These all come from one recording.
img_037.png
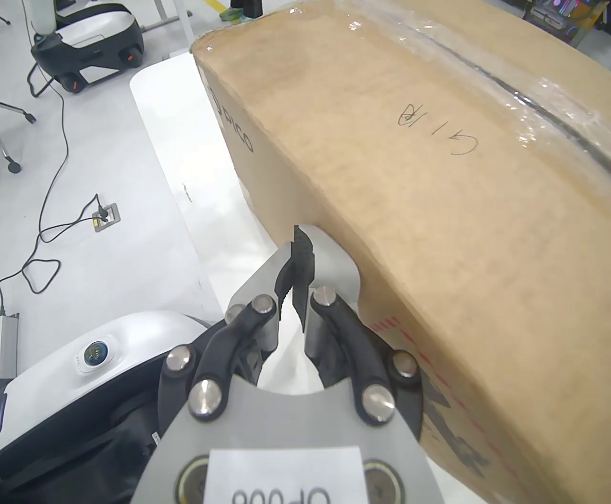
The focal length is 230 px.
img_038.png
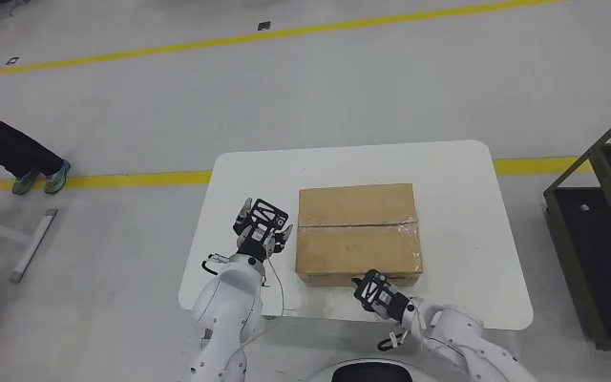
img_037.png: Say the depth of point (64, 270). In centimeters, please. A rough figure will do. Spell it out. ninety-three centimetres
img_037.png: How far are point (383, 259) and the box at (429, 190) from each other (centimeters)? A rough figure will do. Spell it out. four centimetres
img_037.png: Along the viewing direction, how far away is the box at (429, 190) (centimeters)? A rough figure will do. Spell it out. nine centimetres
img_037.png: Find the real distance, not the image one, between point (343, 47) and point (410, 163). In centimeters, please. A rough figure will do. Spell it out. nine centimetres
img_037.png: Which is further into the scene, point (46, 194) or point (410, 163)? point (46, 194)
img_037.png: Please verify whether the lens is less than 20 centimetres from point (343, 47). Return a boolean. true
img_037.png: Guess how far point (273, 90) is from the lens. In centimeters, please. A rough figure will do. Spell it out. twelve centimetres
